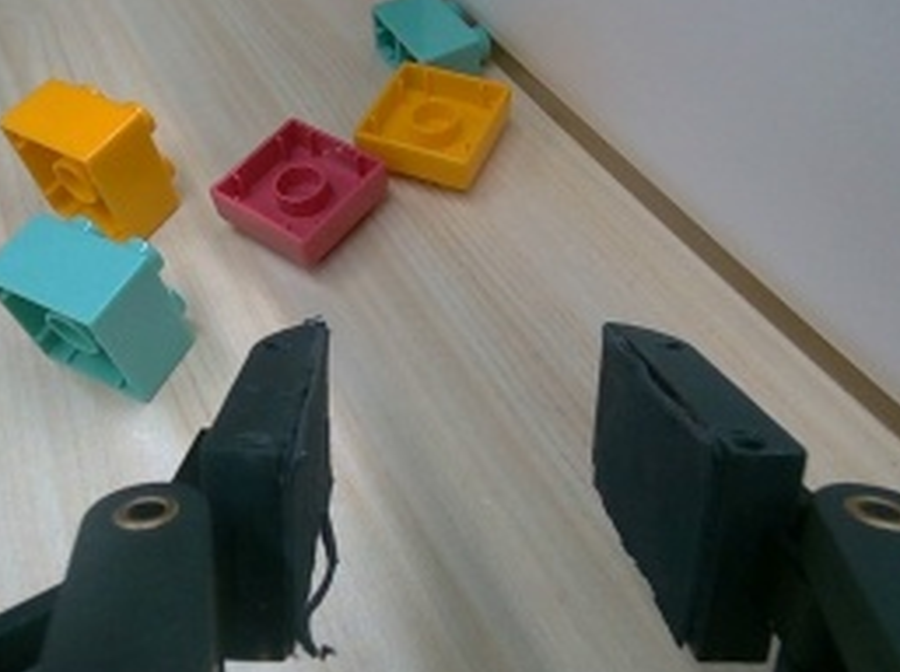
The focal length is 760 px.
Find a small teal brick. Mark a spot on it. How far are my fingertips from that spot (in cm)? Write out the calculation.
Where the fingertips would meet: pixel (458, 376), depth ≈ 11.2 cm
Small teal brick: pixel (82, 292), depth ≈ 14.9 cm
Forward = object depth - fingertip depth = 14.9 - 11.2 = 3.7 cm
Right of the fingertips ≈ -7.1 cm
Down from the fingertips ≈ -1.4 cm
Straight-line distance = √(forward² + right² + down²) = √(3.7² + (-7.1)² + (-1.4)²) = 8.1 cm
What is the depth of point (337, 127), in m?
0.217
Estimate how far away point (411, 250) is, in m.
0.189
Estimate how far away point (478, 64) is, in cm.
21.7
